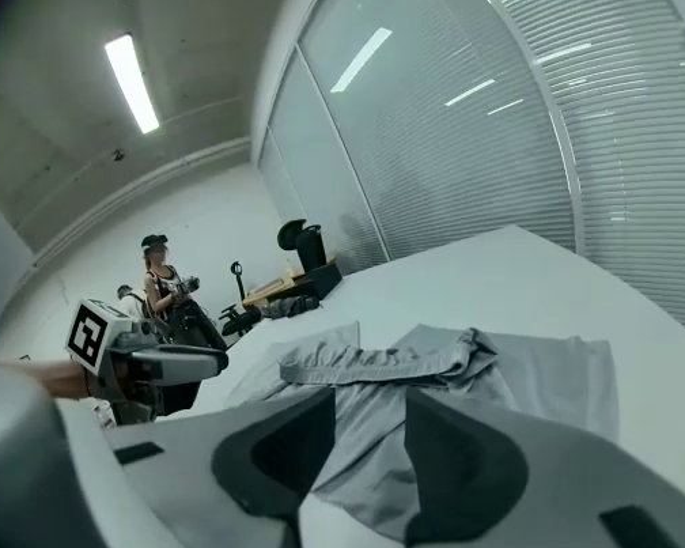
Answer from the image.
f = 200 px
* **measured depth of the pants at pixel x=462, y=362:** 15.1 cm
* **closer one (point x=238, y=321, point x=526, y=226):** Point x=526, y=226
* **point x=417, y=140 distance from viewpoint:** 80.0 cm
* **point x=413, y=283 depth (from camera):** 49.6 cm
* **lens-to-point x=329, y=147 distance:** 133.5 cm
